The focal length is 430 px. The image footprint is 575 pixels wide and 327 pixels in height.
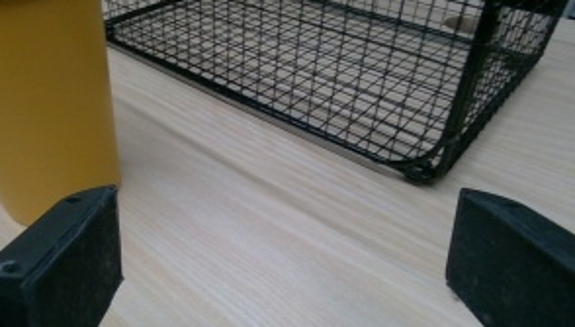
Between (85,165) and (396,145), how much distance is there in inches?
6.89

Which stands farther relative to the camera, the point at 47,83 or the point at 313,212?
the point at 313,212

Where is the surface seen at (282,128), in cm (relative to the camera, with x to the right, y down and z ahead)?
(-0.4, -2.2, 27.3)

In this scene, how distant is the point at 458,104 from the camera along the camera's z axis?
199 mm

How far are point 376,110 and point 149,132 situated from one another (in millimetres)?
141

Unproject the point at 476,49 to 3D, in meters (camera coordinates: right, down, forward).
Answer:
(0.077, -0.047, 0.185)

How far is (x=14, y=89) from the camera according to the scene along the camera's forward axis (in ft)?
0.467

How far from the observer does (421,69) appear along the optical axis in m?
0.349

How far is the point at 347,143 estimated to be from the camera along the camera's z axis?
253mm

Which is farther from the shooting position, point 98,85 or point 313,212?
point 313,212

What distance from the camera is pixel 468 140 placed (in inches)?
10.23

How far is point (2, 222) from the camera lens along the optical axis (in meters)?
0.194

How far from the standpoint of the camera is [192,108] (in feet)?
0.938

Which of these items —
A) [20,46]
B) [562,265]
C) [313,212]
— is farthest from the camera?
[313,212]

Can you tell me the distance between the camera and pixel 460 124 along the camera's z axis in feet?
0.682

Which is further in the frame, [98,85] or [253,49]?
[253,49]

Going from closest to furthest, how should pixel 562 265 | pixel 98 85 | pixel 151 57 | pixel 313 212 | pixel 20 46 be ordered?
pixel 562 265 < pixel 20 46 < pixel 98 85 < pixel 313 212 < pixel 151 57

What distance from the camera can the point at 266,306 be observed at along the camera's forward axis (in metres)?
0.173

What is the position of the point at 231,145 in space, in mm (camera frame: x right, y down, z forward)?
(-34, -11, 256)

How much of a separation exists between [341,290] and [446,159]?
0.093 metres

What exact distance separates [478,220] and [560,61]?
348 millimetres

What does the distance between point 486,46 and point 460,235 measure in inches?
4.64

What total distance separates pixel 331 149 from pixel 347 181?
0.094ft
